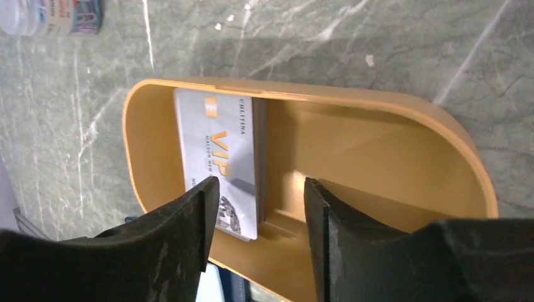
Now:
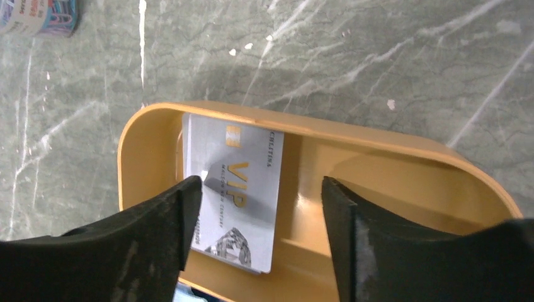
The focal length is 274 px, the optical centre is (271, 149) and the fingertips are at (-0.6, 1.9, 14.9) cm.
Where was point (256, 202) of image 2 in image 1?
[237, 170]
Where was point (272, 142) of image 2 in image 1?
[242, 109]
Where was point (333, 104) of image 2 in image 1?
[312, 67]
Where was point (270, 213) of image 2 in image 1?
[250, 181]
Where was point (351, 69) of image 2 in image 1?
[326, 27]
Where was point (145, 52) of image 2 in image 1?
[151, 38]
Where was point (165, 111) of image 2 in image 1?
[153, 88]
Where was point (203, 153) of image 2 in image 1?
[190, 125]
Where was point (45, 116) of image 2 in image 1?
[90, 105]
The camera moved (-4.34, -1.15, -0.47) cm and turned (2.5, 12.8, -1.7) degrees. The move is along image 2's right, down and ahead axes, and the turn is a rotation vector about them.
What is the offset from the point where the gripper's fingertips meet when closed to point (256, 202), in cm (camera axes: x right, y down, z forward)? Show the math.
Match in image 1: (237, 170)
Lens distortion: small
Without the rotation = (237, 170) rotated by (-2.5, -12.8, 1.7) degrees = (171, 182)
Parallax in x = 171 - 256 = -85 px
Pixels from centre = 171 - 271 = -100 px
Depth = (focal length · move right - pixels from centre · move ahead) / parallax = (274 · (-4.34) - (-100) · (-0.47)) / (-85) = (-1189.16 - 47) / (-85) = -1236.16 / (-85) = 14.5 cm
Right of the camera = (x - centre x) · depth / focal length = (256 - 271) · 14.5 / 274 = -0.8 cm
Down from the camera = (y - centre y) · depth / focal length = (202 - 149) · 14.5 / 274 = 2.8 cm
Offset = (right, down, depth) - fingertips = (-0.8, 2.8, 14.5) - (-0.6, 1.9, 14.9) = (-0.2, 0.9, -0.4) cm
Between the fingers? yes
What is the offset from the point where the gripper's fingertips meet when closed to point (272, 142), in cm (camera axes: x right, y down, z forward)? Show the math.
Match in image 1: (242, 109)
Lens distortion: small
Without the rotation = (242, 109) rotated by (-2.5, -12.8, 1.7) degrees = (179, 118)
Parallax in x = 179 - 272 = -93 px
Pixels from centre = 179 - 271 = -92 px
Depth = (focal length · move right - pixels from centre · move ahead) / parallax = (274 · (-4.34) - (-92) · (-0.47)) / (-93) = (-1189.16 - 43.24) / (-93) = -1232.4 / (-93) = 13.3 cm
Right of the camera = (x - centre x) · depth / focal length = (272 - 271) · 13.3 / 274 = 0.0 cm
Down from the camera = (y - centre y) · depth / focal length = (142 - 149) · 13.3 / 274 = -0.3 cm
Offset = (right, down, depth) - fingertips = (0.0, -0.3, 13.3) - (-0.6, 1.9, 14.9) = (0.6, -2.2, -1.6) cm
Between the fingers? no
